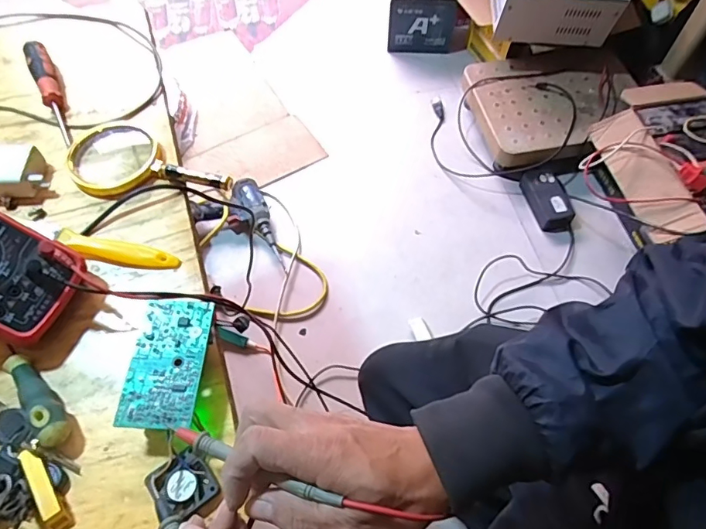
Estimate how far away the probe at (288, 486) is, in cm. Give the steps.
Edge pixels: (175, 430), (341, 507)
Real size ≈ 11.5 cm
Size in the image = √((341 − 175)² + (507 − 430)²) = 183 px
Focal length ≈ 500 px
Depth = focal length × real size ÷ size in the image = 500 × 11.5 ÷ 183 = 31.4 cm
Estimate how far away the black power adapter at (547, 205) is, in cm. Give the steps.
Edge pixels: (533, 172), (563, 231)
Real size ≈ 15.4 cm
Size in the image = √((563 − 533)² + (231 − 172)²) = 66 px
Depth = focal length × real size ÷ size in the image = 500 × 15.4 ÷ 66 = 116.7 cm
